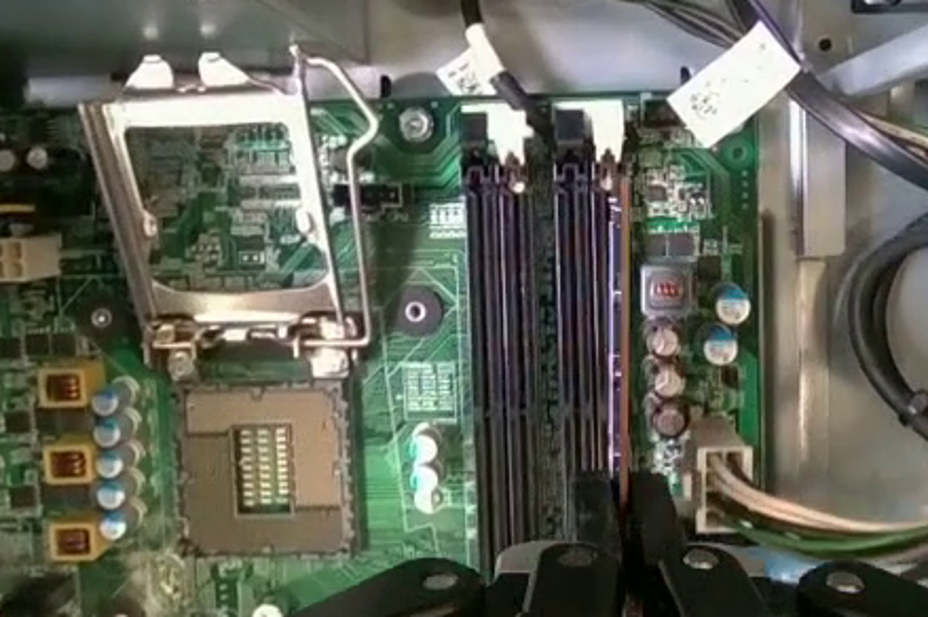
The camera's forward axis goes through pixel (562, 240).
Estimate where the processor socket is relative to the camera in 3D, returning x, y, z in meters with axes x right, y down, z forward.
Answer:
[-0.070, 0.053, 0.198]
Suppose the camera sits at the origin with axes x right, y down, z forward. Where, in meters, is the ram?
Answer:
[0.013, 0.041, 0.188]
